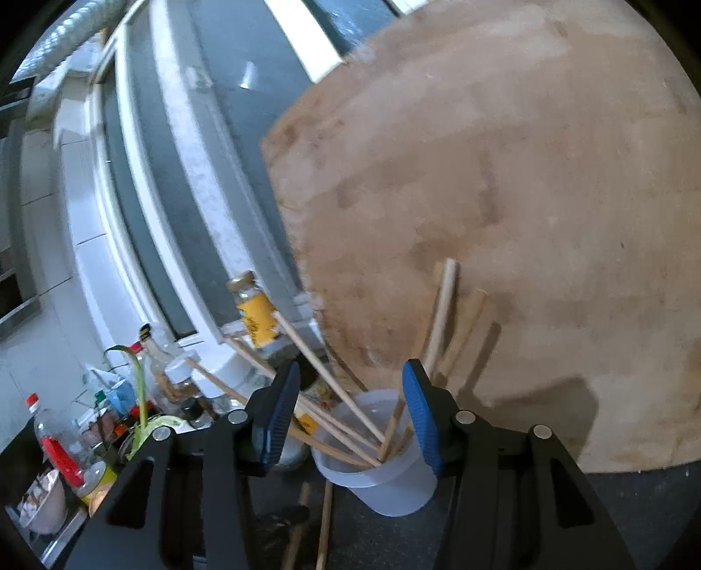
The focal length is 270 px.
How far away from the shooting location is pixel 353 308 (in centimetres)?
25.7

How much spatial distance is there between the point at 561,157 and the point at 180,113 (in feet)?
1.575

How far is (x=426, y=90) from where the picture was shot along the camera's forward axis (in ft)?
0.438

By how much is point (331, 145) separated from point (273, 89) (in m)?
0.185

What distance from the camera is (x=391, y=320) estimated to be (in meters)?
0.228

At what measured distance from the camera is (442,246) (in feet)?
0.566

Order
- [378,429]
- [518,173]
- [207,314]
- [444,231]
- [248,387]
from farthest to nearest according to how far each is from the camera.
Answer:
1. [207,314]
2. [248,387]
3. [378,429]
4. [444,231]
5. [518,173]

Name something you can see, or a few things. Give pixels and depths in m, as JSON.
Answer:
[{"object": "large round wooden board", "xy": [525, 219], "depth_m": 0.126}]

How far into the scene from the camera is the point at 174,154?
0.325 meters

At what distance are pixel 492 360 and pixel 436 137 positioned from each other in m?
0.157

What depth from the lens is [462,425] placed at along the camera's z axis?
0.233 feet

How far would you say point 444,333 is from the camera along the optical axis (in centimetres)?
19.2

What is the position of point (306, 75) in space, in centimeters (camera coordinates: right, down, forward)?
(-5.2, -25.9, 23.5)

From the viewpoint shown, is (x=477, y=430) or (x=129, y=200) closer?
(x=477, y=430)

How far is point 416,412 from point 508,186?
0.428 feet

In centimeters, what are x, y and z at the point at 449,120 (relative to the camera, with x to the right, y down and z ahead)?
(6.2, -10.9, 13.4)

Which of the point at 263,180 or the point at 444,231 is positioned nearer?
the point at 444,231

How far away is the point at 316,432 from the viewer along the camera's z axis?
0.215 metres
